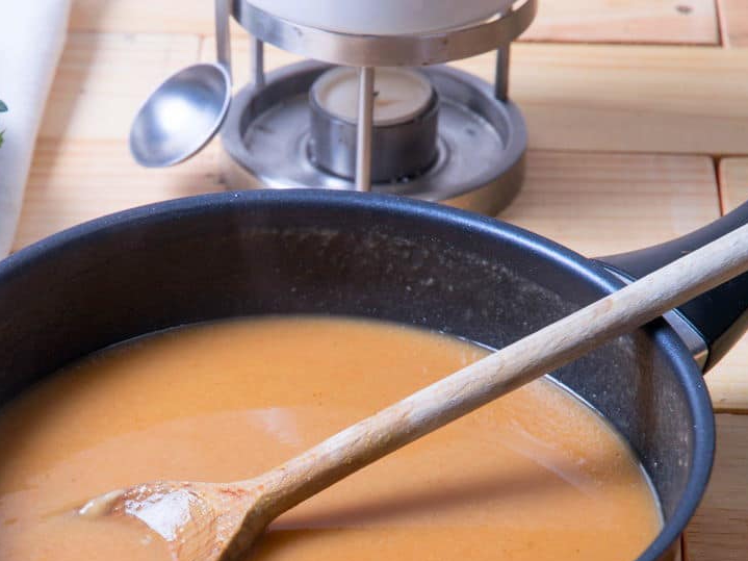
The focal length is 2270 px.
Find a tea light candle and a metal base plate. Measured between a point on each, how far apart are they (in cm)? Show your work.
Tea light candle: pixel (388, 94), depth ≈ 76.6 cm
Metal base plate: pixel (453, 174), depth ≈ 77.0 cm
Difference in the image plane ≈ 3.5 cm
Depth difference = 77.0 − 76.6 = 0.4 cm
Total distance = √(difference in the image plane² + depth difference²) = √(3.5² + 0.4²) = 3.5 cm
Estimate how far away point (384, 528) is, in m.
0.624
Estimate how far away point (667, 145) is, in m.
0.785
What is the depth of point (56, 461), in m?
0.651
